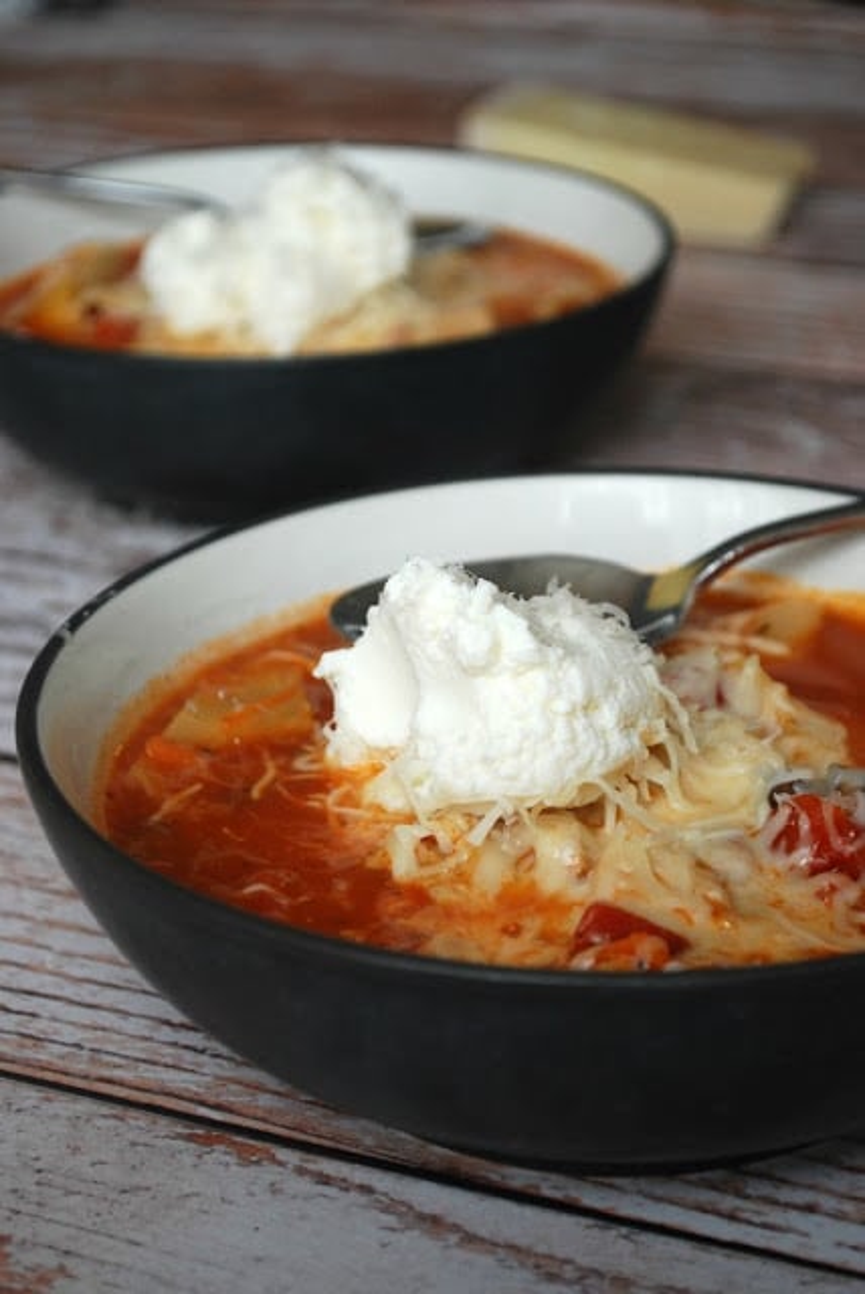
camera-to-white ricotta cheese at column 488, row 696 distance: 21 in
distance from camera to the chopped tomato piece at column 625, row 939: 20 in
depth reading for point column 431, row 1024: 18 in
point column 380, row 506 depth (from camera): 25 in
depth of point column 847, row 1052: 18 in
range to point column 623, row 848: 21 in
